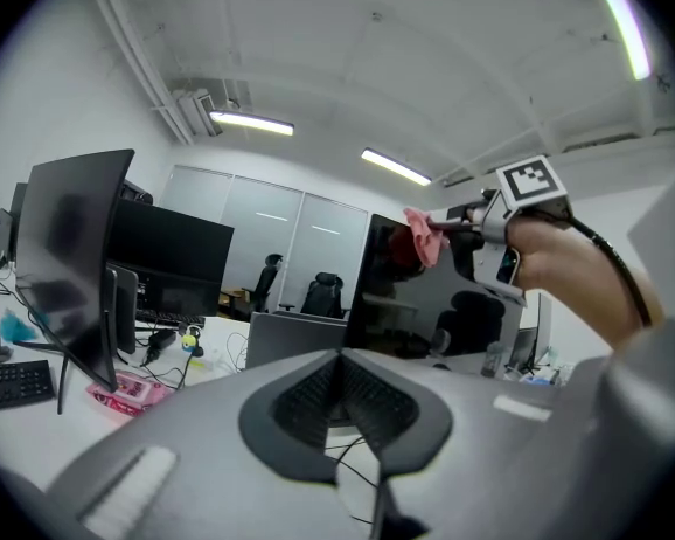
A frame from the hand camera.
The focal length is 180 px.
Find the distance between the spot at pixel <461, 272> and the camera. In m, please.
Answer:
About 0.311m
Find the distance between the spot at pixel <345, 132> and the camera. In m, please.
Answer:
About 2.674m
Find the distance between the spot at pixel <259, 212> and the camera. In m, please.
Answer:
About 2.474m
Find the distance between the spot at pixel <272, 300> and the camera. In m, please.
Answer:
About 2.547m
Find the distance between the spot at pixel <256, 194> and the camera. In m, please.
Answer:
About 2.451m
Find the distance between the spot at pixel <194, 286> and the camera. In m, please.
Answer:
About 0.555m
